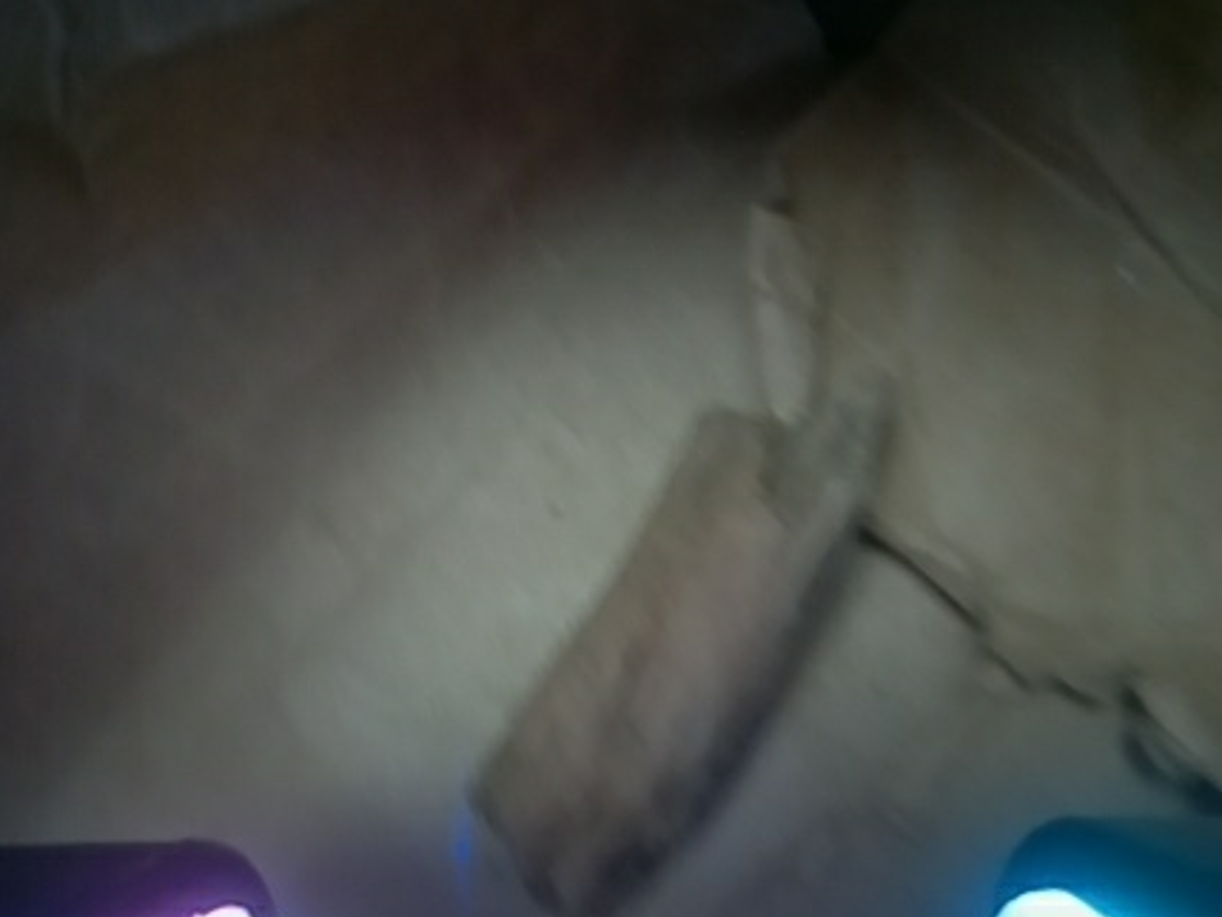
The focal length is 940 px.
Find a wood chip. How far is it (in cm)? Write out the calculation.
Location: (693, 659)
Edges: (532, 893), (842, 402)
Apparent size = √((842 - 532)² + (893 - 402)²) = 581 px
Physical size ≈ 6.3 cm
Depth = focal length × physical size / apparent size = 940 × 6.3 / 581 = 10.2 cm
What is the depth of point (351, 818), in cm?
11.2
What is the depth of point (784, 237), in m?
0.118
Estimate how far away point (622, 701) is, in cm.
9.7
